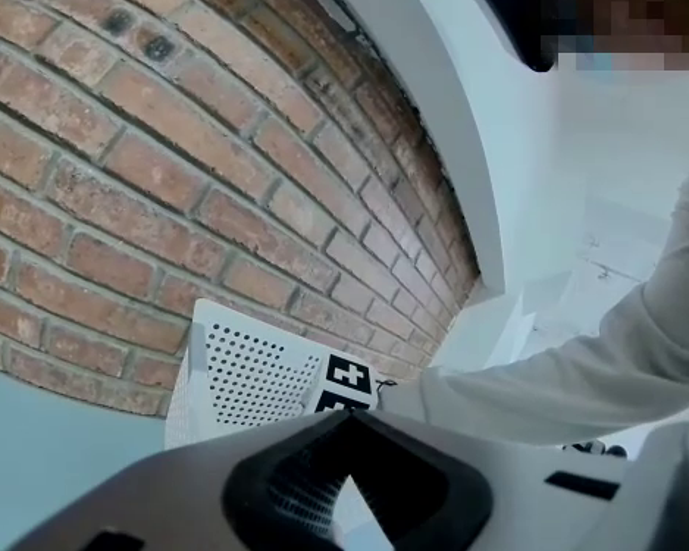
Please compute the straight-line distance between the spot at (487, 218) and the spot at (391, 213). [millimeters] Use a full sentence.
A string stretched from the spot at (487, 218) to the spot at (391, 213) would measure 266 mm.
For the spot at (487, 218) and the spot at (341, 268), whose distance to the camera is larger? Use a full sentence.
Of the spot at (487, 218) and the spot at (341, 268), the more distant from the viewpoint is the spot at (487, 218).
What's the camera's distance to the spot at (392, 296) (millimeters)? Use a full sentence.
The photo places the spot at (392, 296) at a depth of 523 mm.
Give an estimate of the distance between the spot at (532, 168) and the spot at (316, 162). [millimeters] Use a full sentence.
The Euclidean distance from the spot at (532, 168) to the spot at (316, 162) measures 783 mm.
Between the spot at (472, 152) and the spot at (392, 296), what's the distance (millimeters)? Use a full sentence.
The segment joining the spot at (472, 152) and the spot at (392, 296) has a length of 349 mm.
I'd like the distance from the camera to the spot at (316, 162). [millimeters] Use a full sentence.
In this image, the depth of the spot at (316, 162) is roughly 316 mm.
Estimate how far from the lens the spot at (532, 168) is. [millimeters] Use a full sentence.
The spot at (532, 168) has a depth from the camera of 611 mm.
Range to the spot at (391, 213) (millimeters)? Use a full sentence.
The photo places the spot at (391, 213) at a depth of 442 mm.
